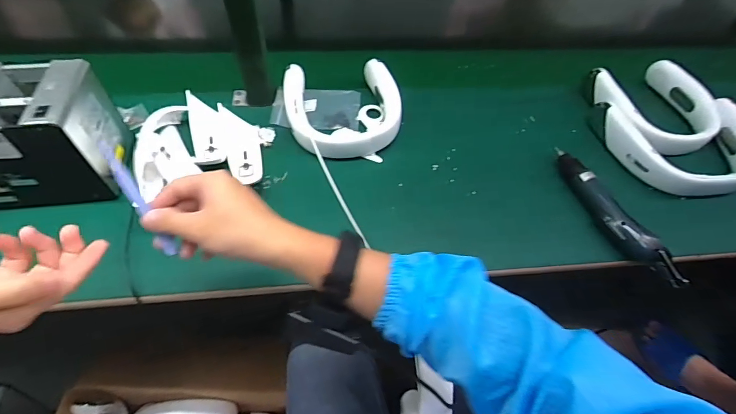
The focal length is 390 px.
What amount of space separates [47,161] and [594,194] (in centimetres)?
75.3

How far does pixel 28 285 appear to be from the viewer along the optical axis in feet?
0.977

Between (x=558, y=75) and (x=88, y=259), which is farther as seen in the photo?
(x=558, y=75)

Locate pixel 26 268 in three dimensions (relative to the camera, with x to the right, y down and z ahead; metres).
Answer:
(-0.313, 0.056, 0.355)

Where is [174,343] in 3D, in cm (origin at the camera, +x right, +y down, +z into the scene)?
(-41.0, 28.9, 82.4)

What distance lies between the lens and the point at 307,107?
2.254 ft

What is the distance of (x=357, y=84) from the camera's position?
74.0 centimetres

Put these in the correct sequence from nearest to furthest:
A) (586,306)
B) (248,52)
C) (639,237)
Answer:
1. (639,237)
2. (248,52)
3. (586,306)

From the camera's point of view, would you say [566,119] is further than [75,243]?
Yes

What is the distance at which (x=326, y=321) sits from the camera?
0.347 m

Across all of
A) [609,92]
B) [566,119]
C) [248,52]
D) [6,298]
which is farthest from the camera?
[566,119]

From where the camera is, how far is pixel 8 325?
0.303 metres

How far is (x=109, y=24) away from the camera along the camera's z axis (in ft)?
6.438

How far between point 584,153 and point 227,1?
2.261 feet

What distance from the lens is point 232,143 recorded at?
2.069 feet

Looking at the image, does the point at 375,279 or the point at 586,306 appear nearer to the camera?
the point at 375,279

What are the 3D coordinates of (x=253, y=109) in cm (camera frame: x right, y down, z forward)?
(-20.1, -17.1, 68.0)

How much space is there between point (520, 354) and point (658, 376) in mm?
1016

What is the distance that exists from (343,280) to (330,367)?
294 millimetres

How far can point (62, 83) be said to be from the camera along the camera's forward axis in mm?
484

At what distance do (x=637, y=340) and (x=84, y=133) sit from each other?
1266 mm

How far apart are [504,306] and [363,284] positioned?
119mm

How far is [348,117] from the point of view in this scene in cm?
68.9
